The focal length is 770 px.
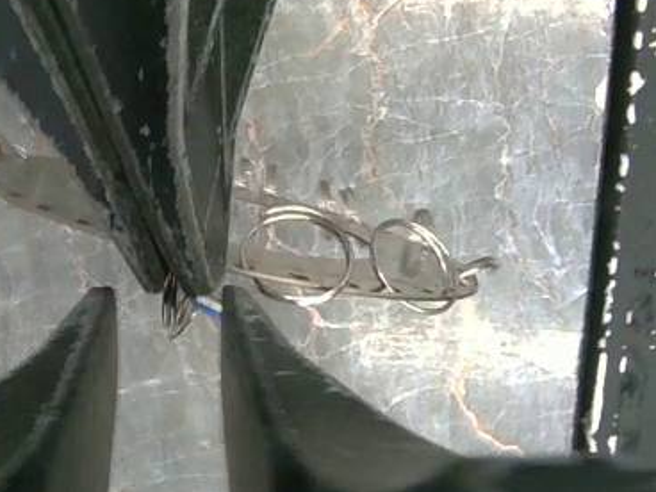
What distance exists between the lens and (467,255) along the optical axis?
13.34 inches

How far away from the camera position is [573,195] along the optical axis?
0.338 metres

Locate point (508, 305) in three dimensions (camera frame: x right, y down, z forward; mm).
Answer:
(73, 24, 343)

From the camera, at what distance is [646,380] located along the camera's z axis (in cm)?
35.2

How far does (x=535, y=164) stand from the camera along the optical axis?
13.21 inches

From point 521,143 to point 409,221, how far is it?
2.16 inches

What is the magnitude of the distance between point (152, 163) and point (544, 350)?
0.895 ft

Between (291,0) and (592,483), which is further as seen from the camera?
(291,0)

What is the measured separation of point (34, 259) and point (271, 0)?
9.19 inches

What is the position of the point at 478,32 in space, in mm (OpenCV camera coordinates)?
(59, -87, 326)

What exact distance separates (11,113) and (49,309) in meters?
0.088

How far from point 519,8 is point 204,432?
22.2cm

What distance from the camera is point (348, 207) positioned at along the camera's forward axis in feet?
1.089

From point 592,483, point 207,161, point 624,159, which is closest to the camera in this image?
point 592,483

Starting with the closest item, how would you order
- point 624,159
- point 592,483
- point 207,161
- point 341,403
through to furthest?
1. point 592,483
2. point 341,403
3. point 207,161
4. point 624,159

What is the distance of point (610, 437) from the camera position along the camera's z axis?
1.164 ft

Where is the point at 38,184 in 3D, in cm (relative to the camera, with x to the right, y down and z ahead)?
(-12.6, -2.6, 31.9)

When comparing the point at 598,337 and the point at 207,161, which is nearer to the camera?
the point at 207,161

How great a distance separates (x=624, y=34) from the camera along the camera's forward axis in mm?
333

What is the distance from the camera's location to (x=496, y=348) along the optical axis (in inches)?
13.60

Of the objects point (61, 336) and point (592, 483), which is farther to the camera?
point (61, 336)

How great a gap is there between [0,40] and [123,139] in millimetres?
21

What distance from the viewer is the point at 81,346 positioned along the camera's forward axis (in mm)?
106
